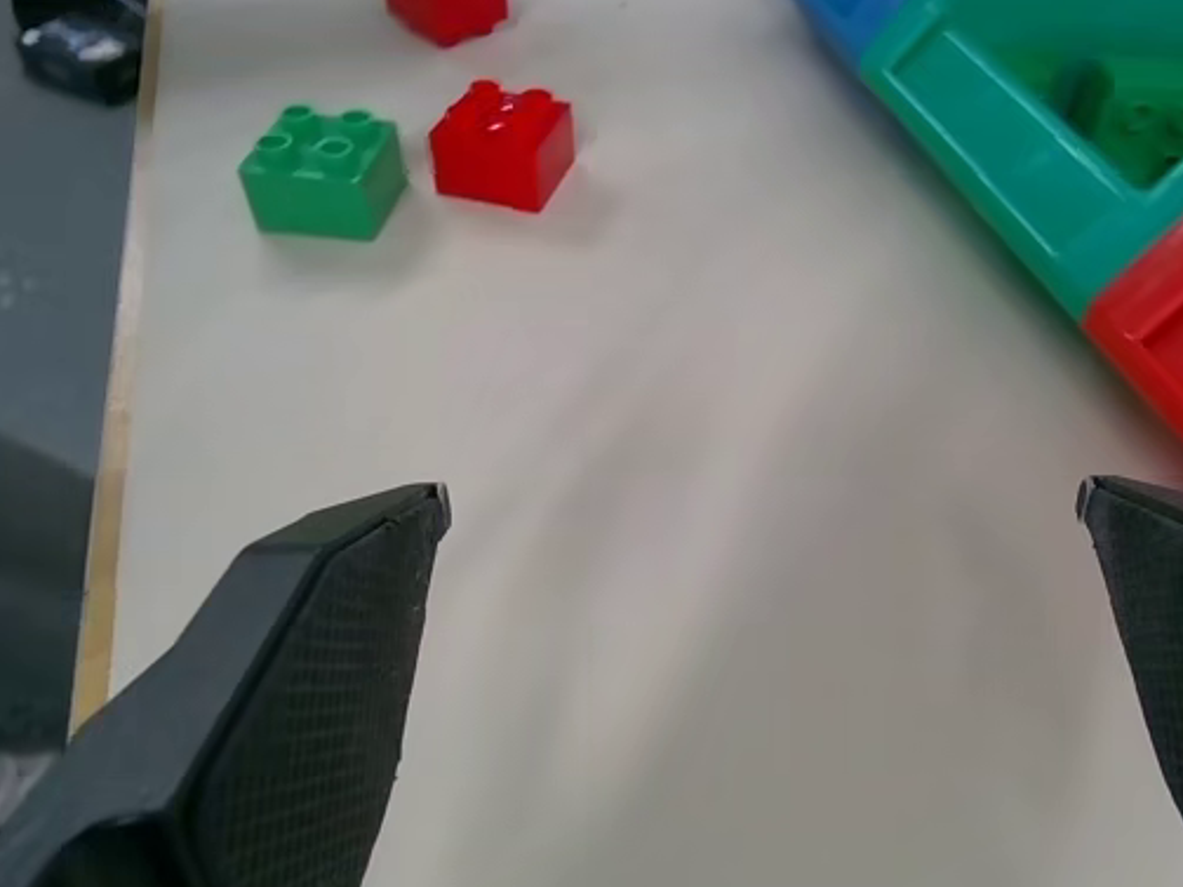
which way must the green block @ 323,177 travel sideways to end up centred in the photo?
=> Right
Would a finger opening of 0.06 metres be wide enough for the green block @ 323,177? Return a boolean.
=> True
